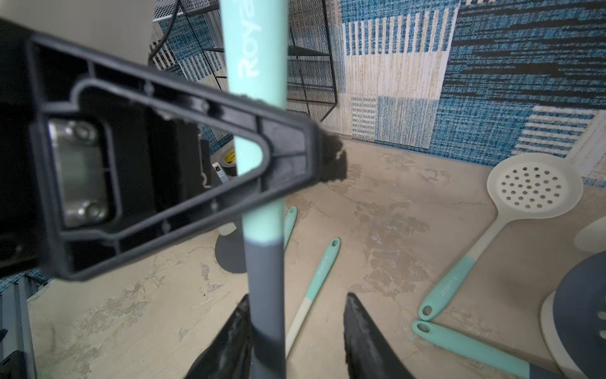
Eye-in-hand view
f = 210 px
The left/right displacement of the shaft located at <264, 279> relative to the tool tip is 0.5 inches to the left.
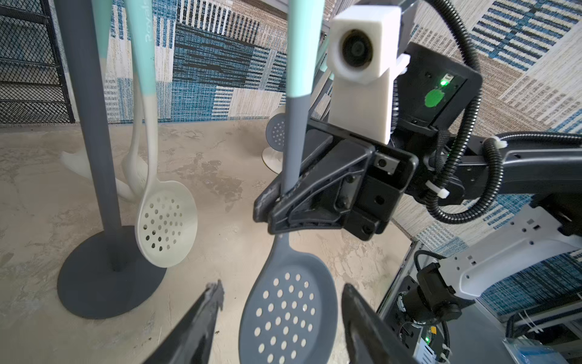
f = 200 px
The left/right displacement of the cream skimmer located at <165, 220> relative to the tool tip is 6.0 inches to the left.
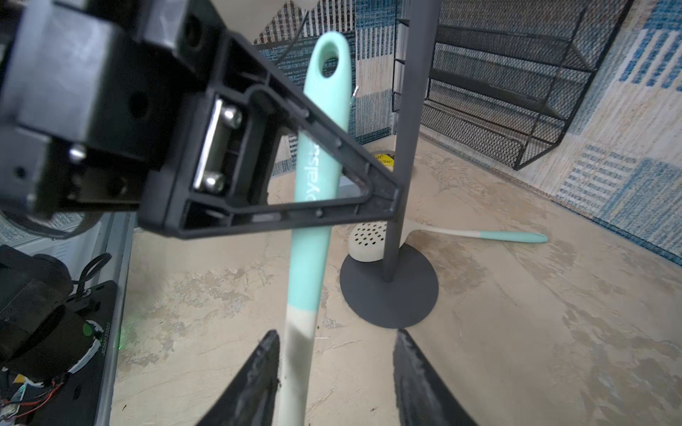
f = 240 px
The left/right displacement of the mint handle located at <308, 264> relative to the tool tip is 0.5 inches to the left.
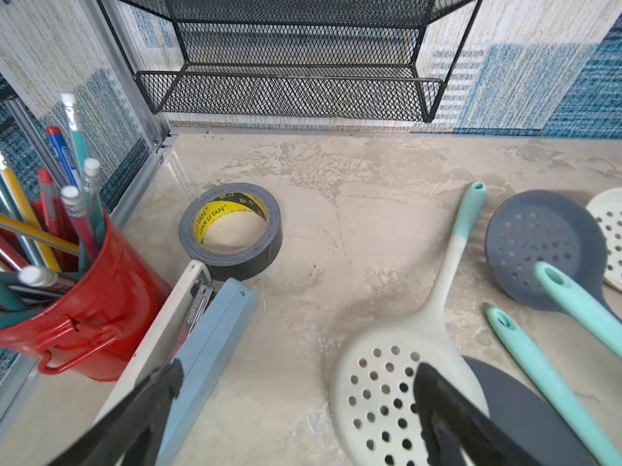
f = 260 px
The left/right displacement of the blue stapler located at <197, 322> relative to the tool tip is 3.1 inches to the left.
